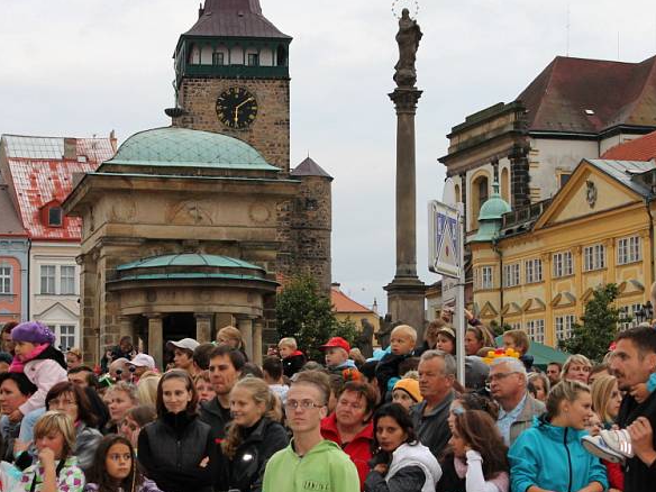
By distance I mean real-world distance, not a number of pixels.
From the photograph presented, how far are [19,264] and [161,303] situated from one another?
133ft

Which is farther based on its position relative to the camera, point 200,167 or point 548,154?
point 548,154

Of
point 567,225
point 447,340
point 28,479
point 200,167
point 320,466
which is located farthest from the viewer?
point 567,225

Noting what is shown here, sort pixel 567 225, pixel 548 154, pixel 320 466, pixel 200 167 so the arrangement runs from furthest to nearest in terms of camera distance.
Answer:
1. pixel 548 154
2. pixel 567 225
3. pixel 200 167
4. pixel 320 466

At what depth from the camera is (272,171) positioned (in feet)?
103

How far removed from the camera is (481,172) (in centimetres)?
7941

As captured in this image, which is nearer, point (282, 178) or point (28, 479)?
point (28, 479)

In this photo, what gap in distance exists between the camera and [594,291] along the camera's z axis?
56335 millimetres

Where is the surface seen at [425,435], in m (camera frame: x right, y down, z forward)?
(0.62, 1.21, 9.16)

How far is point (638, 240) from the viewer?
5704 centimetres

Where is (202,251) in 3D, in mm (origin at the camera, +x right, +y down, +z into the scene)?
(-2638, 106, 30274)

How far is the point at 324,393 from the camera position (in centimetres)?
704

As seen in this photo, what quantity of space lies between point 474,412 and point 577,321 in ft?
176

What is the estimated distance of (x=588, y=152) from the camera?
76465 millimetres

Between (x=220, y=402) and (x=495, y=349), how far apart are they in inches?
168

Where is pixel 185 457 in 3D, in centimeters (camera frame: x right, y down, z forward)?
(-86, 129, 870)

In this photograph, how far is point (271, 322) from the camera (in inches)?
1249

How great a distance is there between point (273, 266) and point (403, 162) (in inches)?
141

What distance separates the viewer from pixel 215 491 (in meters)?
8.71

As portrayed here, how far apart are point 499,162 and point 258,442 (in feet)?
228

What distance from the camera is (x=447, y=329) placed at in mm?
12727

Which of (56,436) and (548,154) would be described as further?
(548,154)

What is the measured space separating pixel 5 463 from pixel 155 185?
73.7 feet
